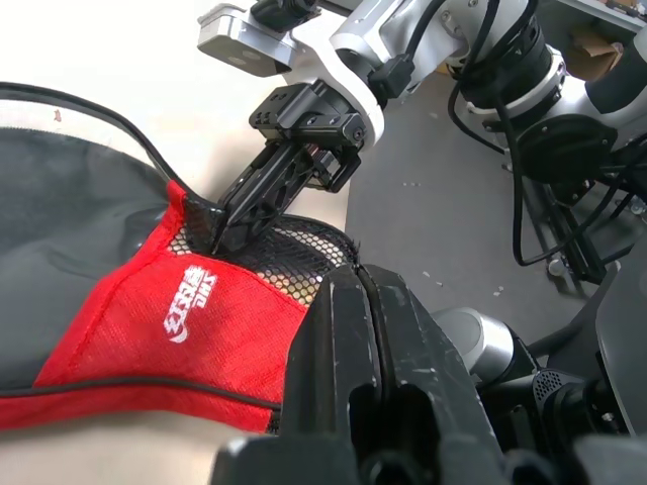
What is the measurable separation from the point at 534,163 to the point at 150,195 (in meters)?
0.27

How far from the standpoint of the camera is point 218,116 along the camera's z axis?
0.33 metres

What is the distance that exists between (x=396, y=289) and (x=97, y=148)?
225 mm

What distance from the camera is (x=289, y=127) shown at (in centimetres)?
20.4

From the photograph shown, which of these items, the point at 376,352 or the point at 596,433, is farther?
the point at 596,433

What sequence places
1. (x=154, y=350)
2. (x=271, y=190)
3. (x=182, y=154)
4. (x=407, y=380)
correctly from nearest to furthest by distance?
(x=407, y=380), (x=154, y=350), (x=271, y=190), (x=182, y=154)

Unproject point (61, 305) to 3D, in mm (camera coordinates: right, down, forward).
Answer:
(-112, 26, 172)

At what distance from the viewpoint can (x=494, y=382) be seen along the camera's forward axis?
330mm

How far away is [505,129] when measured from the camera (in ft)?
0.92

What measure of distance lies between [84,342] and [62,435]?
41 millimetres

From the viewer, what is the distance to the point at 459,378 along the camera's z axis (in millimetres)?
63

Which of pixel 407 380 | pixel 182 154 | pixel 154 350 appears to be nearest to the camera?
pixel 407 380

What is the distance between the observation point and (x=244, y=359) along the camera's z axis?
17.6 cm

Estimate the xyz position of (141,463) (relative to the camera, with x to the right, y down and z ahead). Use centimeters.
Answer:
(-7.3, 8.9, 16.1)

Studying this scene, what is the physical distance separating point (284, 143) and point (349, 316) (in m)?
0.16

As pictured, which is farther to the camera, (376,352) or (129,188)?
(129,188)

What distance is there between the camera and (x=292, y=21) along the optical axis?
0.20 m

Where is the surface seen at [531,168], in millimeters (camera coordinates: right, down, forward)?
(159, -59, 302)

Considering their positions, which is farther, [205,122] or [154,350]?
[205,122]

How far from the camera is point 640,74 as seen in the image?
240 mm

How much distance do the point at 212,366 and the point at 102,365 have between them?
1.66 inches

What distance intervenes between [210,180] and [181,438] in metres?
0.17

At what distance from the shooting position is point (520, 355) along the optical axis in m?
0.34
